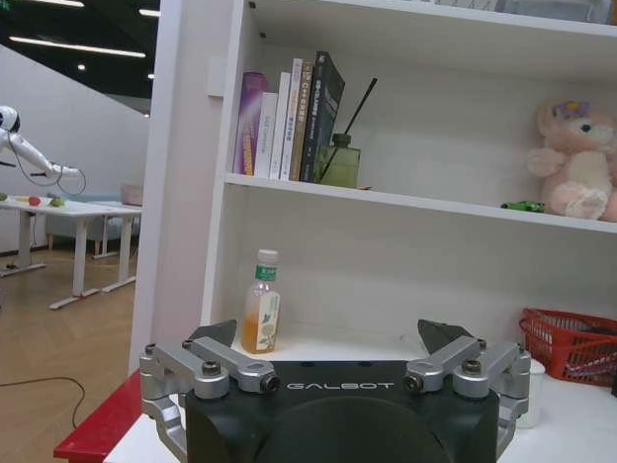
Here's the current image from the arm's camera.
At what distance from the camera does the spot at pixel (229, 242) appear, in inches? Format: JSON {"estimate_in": 33.8}
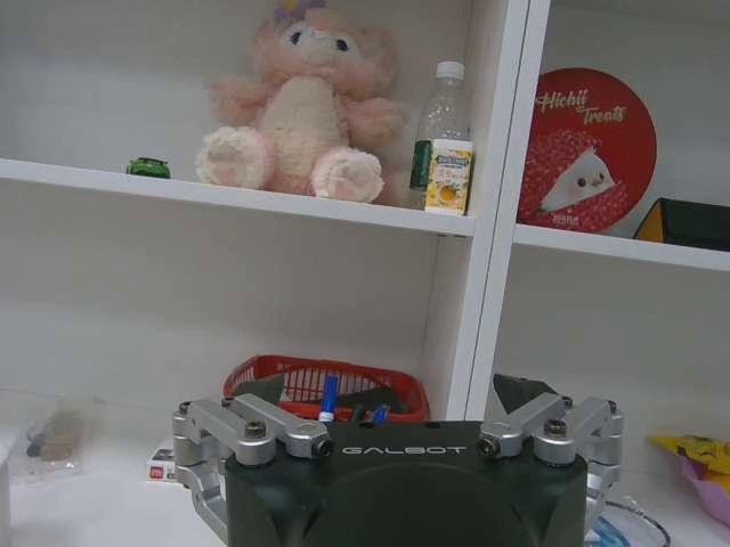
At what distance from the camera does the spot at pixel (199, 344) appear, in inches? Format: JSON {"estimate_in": 27.5}
